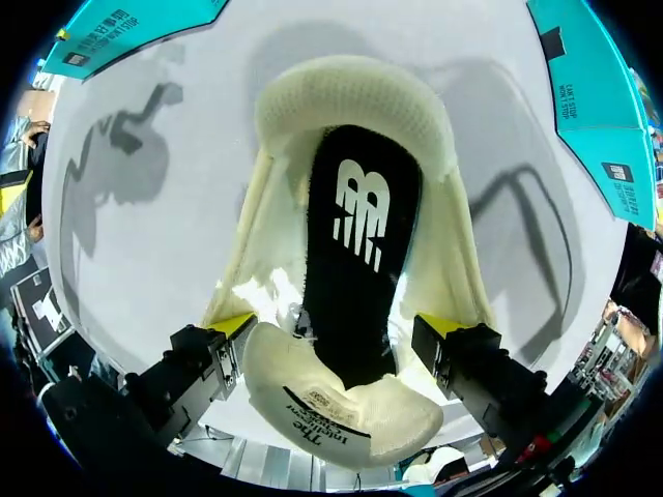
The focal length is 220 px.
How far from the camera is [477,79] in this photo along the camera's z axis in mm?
131

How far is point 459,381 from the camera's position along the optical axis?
58mm

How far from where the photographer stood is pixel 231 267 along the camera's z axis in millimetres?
86

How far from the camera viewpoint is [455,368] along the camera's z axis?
62mm

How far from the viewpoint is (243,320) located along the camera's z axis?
9.3 centimetres

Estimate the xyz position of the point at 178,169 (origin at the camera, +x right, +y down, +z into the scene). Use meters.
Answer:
(-0.140, -0.061, 0.151)

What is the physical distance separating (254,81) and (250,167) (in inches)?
2.94

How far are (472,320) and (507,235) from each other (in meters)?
0.14

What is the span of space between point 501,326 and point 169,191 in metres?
0.39

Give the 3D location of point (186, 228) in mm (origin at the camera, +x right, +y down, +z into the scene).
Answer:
(-134, -9, 164)

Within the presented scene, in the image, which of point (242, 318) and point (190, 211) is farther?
point (190, 211)

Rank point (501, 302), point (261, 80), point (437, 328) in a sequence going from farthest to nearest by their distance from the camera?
point (501, 302) > point (261, 80) > point (437, 328)

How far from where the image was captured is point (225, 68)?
12.9cm

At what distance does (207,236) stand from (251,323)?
108 mm

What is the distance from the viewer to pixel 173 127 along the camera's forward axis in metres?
0.14

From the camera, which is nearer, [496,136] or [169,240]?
[496,136]

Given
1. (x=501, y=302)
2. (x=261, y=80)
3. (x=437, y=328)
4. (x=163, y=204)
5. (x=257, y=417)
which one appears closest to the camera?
(x=437, y=328)

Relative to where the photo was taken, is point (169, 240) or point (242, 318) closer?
point (242, 318)

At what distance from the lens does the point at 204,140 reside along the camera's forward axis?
146 millimetres

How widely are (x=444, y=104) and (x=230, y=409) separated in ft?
1.50

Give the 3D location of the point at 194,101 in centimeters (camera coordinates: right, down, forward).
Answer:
(-12.6, -12.1, 13.6)

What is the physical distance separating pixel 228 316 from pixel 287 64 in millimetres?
181

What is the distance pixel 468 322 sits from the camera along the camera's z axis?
0.08m
